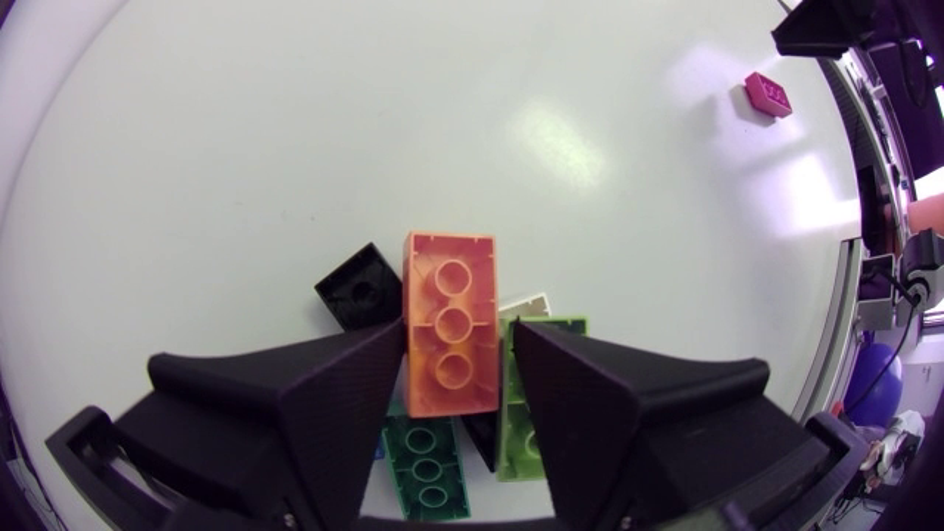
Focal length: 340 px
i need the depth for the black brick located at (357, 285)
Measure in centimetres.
It's 13.2 cm away.
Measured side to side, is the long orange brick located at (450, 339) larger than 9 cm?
no
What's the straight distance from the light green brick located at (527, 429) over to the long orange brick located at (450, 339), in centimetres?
The distance is about 4.8 cm.
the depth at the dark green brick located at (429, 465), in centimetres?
Depth: 12.6 cm.
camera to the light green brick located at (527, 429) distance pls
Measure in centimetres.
It's roughly 11.3 cm from the lens.
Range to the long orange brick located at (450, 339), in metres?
Maybe 0.127 m.
